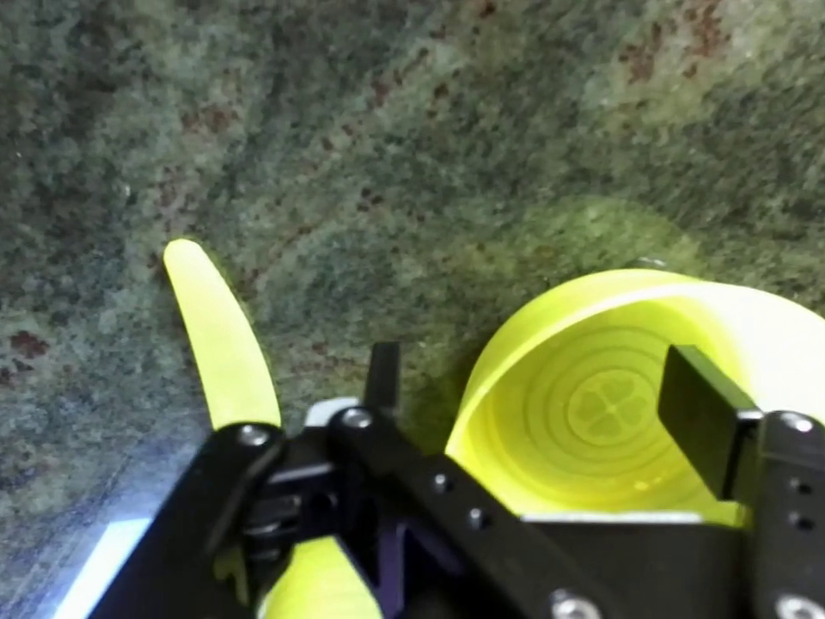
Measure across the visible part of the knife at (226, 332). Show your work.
Physical size ~ 2.0 cm
Opposite edges: (189, 343), (250, 326)
Size in pixels = sqrt((250 - 189)**2 + (343 - 326)**2) = 63 px
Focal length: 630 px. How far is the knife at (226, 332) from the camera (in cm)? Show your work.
Depth = focal length * physical size / size in pixels = 630 * 2.0 / 63 = 20.0 cm
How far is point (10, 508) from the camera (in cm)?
22.5
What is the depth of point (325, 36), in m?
0.168
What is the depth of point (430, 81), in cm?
17.3
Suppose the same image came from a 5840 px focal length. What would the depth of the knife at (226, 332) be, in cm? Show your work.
Depth = focal length * physical size / size in pixels = 5840 * 2.0 / 63 = 185.4 cm
